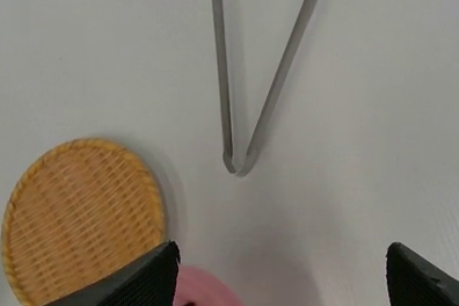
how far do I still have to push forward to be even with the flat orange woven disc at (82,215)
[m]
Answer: ~0.179 m
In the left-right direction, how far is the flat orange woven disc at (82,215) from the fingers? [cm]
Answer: left by 19.5 cm
